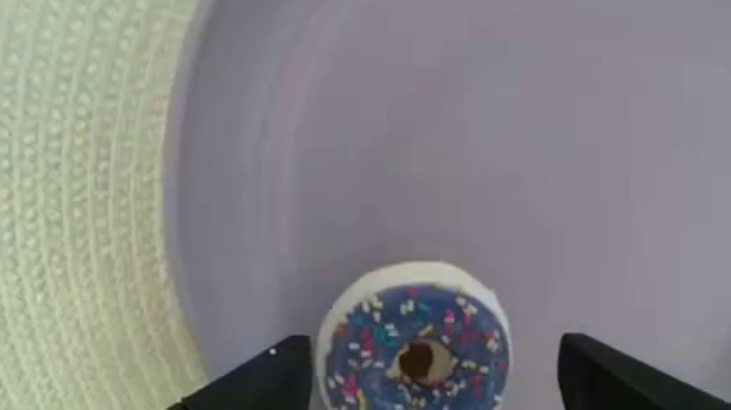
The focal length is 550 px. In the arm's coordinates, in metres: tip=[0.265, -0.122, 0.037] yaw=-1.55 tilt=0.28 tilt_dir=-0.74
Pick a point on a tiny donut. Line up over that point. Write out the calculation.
Tiny donut: pixel (414, 358)
Where the gripper would land: (419, 339)
Offset right in the picture ≈ -0.001 m
Offset up in the picture ≈ -0.005 m
Picture right, in the arm's axes = (cos(yaw), sin(yaw)) = (cos(-1.55), sin(-1.55)) = (0.021, -1.000)
Picture up, in the arm's axes = (-sin(yaw), cos(yaw)) = (1.000, 0.021)
Move = offset right × picture right + offset up × picture up = -0.001 × (0.021, -1.000) + (-0.005) × (1.000, 0.021) = (-0.005, 0.001) m
Target = tip + move = (0.265, -0.122) + (-0.005, 0.001) = (0.260, -0.121) m
Length of the move = √((-0.005)² + 0.001²) = 0.005 m
Lined up to begin with (within 0.02 m)? 0.005 < 0.02, so yes
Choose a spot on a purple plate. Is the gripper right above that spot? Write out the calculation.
Purple plate: pixel (608, 144)
Where the gripper would land: (419, 339)
Offset right in the picture ≈ 0.053 m
Offset up in the picture ≈ 0.047 m
Picture right, in the arm's axes = (cos(yaw), sin(yaw)) = (cos(-1.55), sin(-1.55)) = (0.021, -1.000)
Picture up, in the arm's axes = (-sin(yaw), cos(yaw)) = (1.000, 0.021)
Move = offset right × picture right + offset up × picture up = 0.053 × (0.021, -1.000) + 0.047 × (1.000, 0.021) = (0.048, -0.052) m
Target = tip + move = (0.265, -0.122) + (0.048, -0.052) = (0.313, -0.174) m
Length of the move = √(0.048² + (-0.052)²) = 0.071 m
Lined up (within 0.02 m)? 0.071 ≥ 0.02, so no
